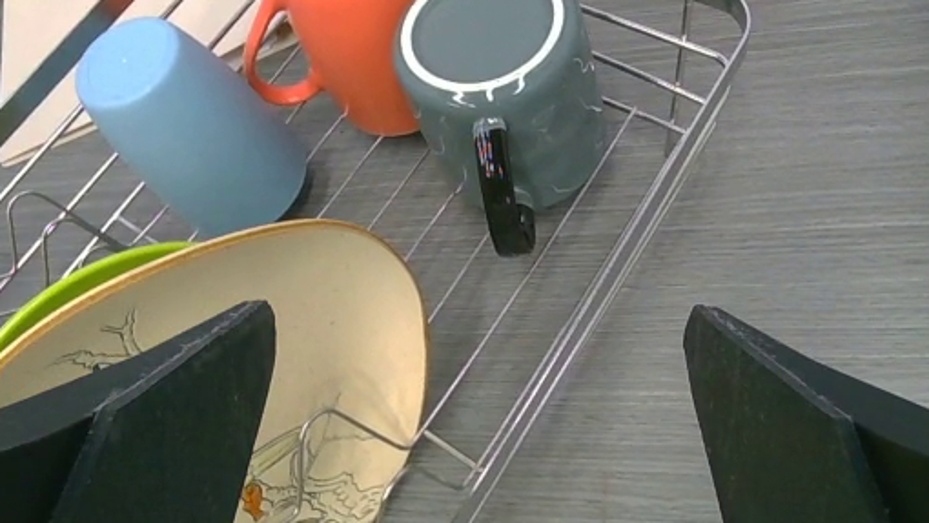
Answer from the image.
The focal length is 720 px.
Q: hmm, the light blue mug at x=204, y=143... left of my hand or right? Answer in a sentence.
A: In the photo, the light blue mug at x=204, y=143 is found to the left of the gripper.
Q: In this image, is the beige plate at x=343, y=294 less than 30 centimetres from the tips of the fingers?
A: Yep
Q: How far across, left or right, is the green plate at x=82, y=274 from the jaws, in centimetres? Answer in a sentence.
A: The left/right displacement of the green plate at x=82, y=274 relative to the tool tip is 14.3 centimetres to the left.
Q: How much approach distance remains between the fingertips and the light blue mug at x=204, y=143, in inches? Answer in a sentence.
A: Measured along the approach axis, the fingertips are short of the light blue mug at x=204, y=143 by 6.3 inches.
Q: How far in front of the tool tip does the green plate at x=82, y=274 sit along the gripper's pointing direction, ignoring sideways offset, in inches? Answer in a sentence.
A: Looking down the gripper's axis, the fingertips are behind the green plate at x=82, y=274 by 2.7 inches.
